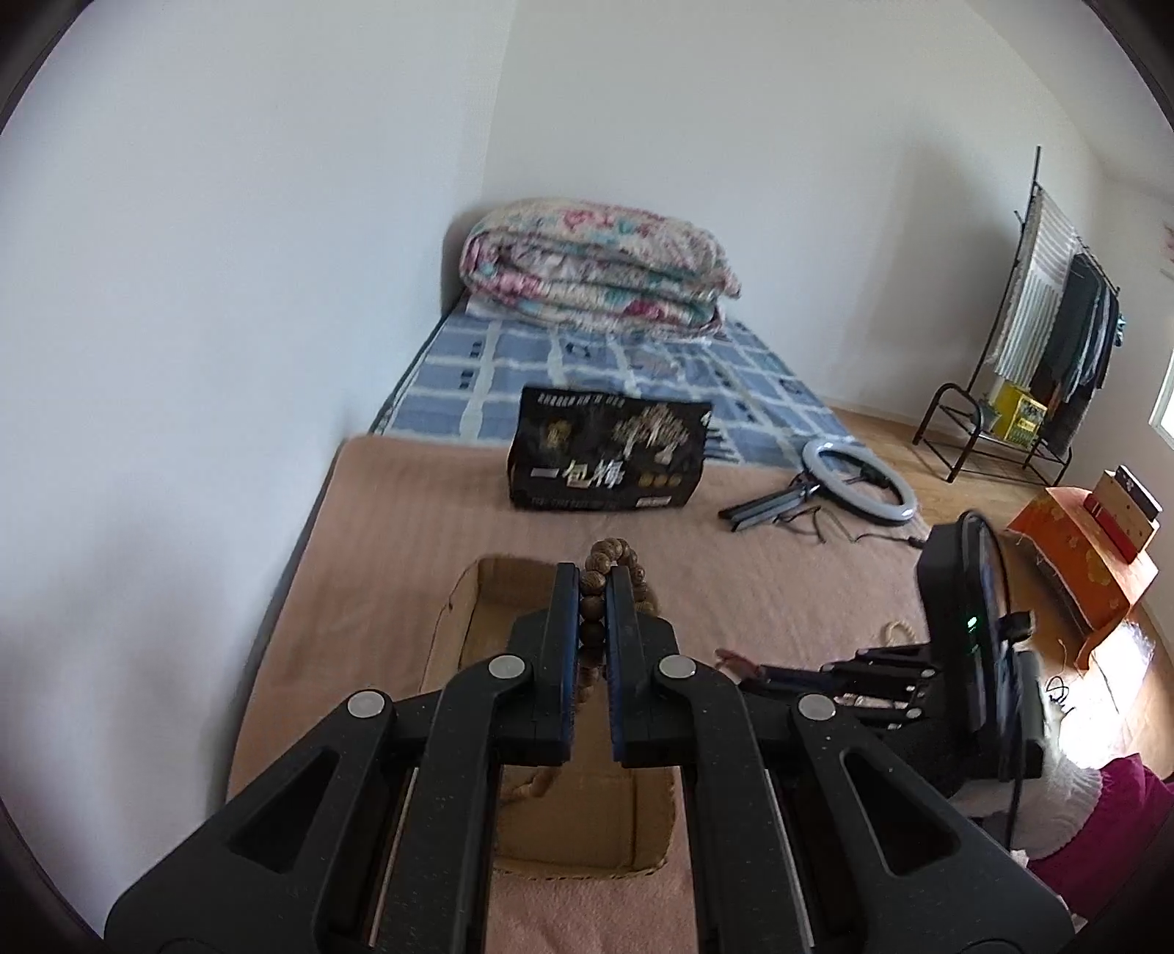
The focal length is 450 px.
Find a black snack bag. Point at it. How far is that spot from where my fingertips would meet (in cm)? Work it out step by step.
Where the fingertips would meet: at (587, 581), depth ≈ 13.1 cm
Black snack bag: at (585, 448), depth ≈ 51.9 cm
Forward = object depth - fingertip depth = 51.9 - 13.1 = 38.8 cm
Right of the fingertips ≈ -0.3 cm
Down from the fingertips ≈ -5.1 cm
Straight-line distance = √(forward² + right² + down²) = √(38.8² + (-0.3)² + (-5.1)²) = 39.1 cm
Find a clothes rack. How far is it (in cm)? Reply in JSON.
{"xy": [968, 419], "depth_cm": 158.9}
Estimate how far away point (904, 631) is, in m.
0.46
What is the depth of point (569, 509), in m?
0.55
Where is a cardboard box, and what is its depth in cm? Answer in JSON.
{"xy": [605, 820], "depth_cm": 26.0}
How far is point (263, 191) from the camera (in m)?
0.26
